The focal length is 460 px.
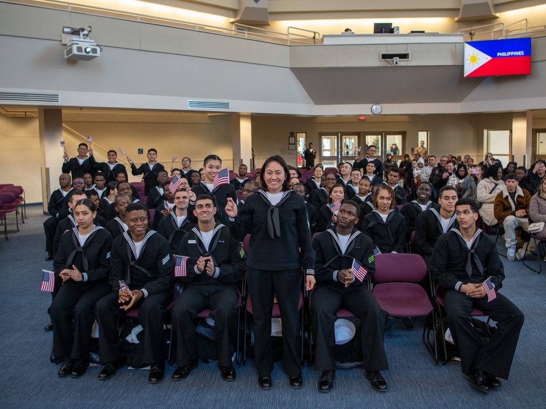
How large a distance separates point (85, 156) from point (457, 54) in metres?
11.6

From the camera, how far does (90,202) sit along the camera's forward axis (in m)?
4.15

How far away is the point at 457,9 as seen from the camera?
58.8ft

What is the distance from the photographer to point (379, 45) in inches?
572

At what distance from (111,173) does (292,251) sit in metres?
7.08

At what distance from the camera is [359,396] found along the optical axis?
3.37 metres

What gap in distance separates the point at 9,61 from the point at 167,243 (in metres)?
8.00

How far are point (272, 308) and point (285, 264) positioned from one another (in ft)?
1.34

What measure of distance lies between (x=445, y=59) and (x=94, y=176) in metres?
11.3

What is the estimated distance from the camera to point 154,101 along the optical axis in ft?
39.4

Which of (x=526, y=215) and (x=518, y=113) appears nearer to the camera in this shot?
(x=526, y=215)

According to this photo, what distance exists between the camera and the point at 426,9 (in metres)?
18.0

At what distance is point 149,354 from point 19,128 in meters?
13.4

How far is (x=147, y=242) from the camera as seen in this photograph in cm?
398

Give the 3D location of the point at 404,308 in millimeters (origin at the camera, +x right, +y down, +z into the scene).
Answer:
(1091, 863, 3835)

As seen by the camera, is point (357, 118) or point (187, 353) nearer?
point (187, 353)

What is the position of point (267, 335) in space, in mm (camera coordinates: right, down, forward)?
(-42, 1008, 3543)

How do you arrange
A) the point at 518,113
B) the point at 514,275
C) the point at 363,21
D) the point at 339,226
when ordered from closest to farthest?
1. the point at 339,226
2. the point at 514,275
3. the point at 518,113
4. the point at 363,21

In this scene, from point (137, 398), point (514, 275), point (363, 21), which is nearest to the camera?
point (137, 398)

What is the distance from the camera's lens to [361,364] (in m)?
3.77

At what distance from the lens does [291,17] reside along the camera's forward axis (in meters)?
18.3

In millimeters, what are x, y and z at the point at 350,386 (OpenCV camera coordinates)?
(586, 1384, 3515)

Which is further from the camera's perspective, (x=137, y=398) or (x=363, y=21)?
(x=363, y=21)
